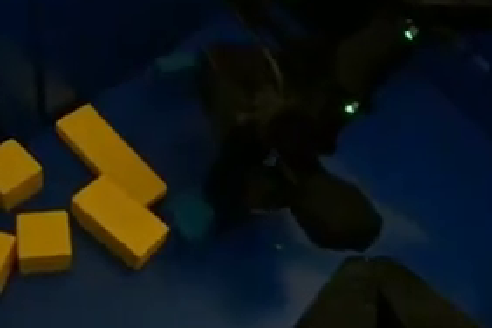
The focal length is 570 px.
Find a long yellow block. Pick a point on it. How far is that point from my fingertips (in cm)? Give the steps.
Where the fingertips would meet: at (374, 282), depth ≈ 11.0 cm
Long yellow block: at (86, 133), depth ≈ 39.6 cm
Ahead = object depth - fingertip depth = 39.6 - 11.0 = 28.6 cm
Right of the fingertips ≈ -17.6 cm
Down from the fingertips ≈ -5.4 cm
Straight-line distance = √(ahead² + right² + down²) = √(28.6² + (-17.6)² + (-5.4)²) = 34.0 cm
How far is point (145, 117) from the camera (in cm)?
43.3
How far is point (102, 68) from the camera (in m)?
0.403
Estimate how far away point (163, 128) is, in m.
0.434
